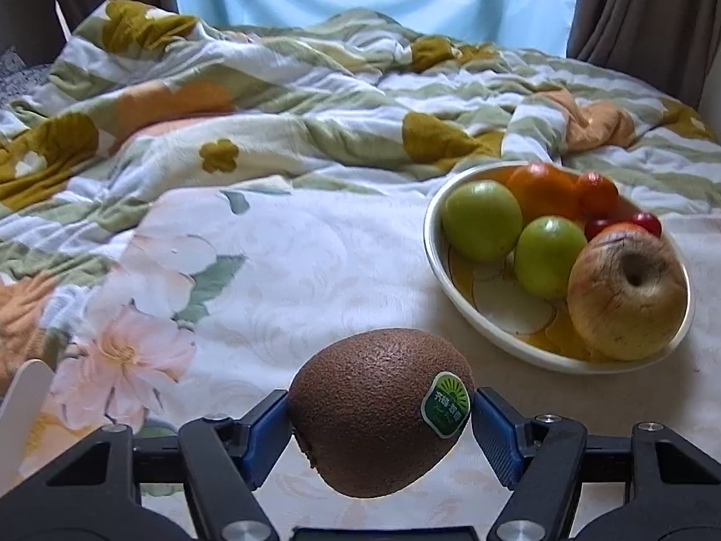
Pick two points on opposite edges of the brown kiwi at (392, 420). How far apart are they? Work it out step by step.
Real size ≈ 4.4 cm
Endpoints: (343, 339), (425, 473)
Apparent size = √((425 - 343)² + (473 - 339)²) = 157 px
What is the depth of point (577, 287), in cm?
23.4
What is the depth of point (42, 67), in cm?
92.4
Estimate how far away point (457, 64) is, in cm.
98.8
